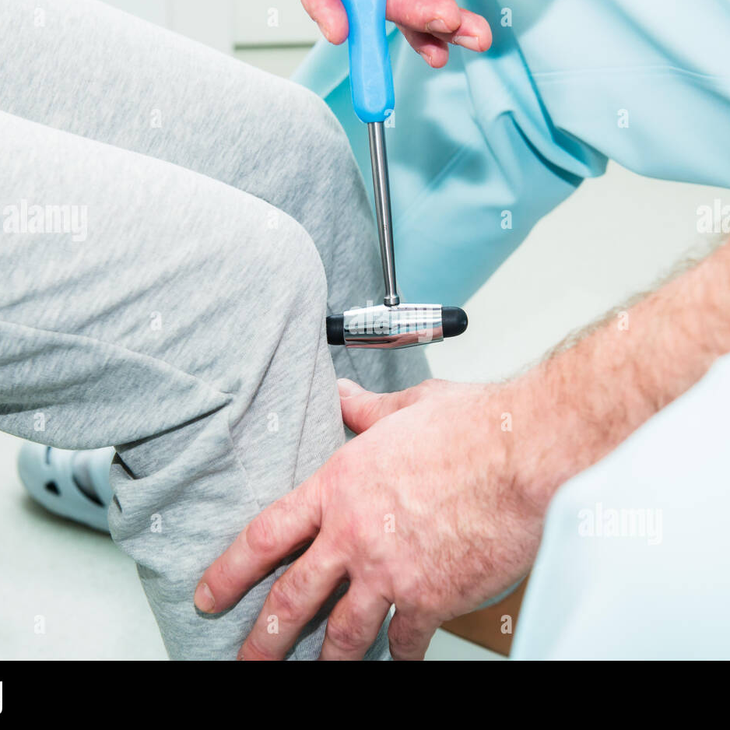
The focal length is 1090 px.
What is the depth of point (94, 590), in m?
0.694
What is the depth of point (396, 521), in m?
0.477
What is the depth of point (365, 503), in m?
0.477
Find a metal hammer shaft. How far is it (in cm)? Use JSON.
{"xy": [384, 209], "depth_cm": 55.2}
